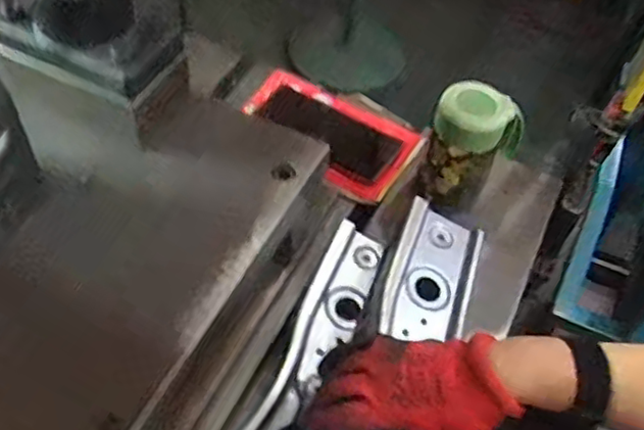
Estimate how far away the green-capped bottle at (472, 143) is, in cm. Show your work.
Endpoints: (458, 81), (458, 204)
Real span ≈ 12.2 cm
Span in pixels = 204 - 81 = 123 px
Focal length ≈ 660 px
Distance = focal length · real span / span in pixels = 660 · 12.2 / 123 = 65.5 cm
